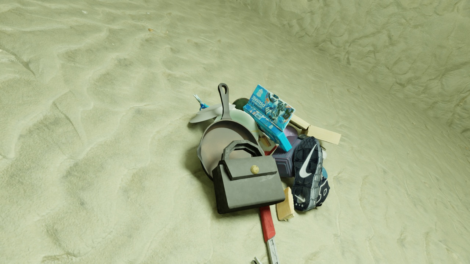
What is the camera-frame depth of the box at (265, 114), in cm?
119.3
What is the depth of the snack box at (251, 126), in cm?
126.5
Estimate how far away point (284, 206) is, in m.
1.04
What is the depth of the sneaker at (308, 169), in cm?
114.6
